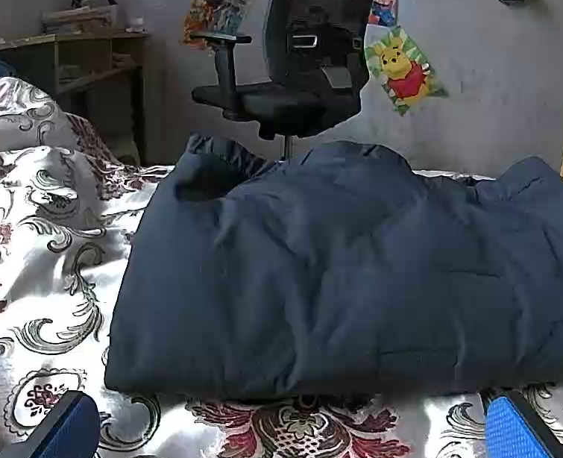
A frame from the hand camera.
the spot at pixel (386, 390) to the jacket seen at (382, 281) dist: 8.3 cm
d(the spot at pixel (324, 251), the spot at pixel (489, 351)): 15.0 cm
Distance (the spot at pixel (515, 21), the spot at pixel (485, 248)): 219.5 cm
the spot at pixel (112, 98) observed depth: 200.1 cm
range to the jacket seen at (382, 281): 32.9 cm
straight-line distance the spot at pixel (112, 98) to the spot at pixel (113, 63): 53.8 cm
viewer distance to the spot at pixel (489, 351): 31.5 cm
